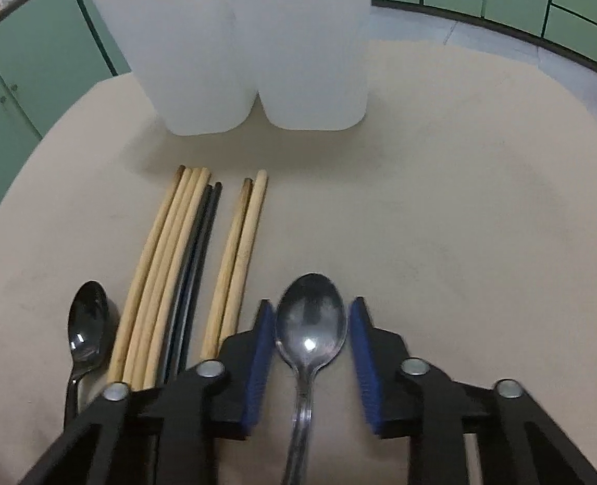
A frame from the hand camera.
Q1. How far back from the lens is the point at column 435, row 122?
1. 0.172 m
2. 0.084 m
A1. 1

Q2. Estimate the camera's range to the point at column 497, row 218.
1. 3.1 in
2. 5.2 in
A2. 2

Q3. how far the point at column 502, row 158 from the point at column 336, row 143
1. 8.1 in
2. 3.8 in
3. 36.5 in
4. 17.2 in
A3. 2

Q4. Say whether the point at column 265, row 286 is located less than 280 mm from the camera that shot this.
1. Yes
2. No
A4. 1

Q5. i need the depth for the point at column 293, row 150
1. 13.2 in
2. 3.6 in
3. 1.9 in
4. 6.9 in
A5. 4

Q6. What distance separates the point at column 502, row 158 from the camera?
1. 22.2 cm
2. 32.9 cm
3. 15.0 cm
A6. 3

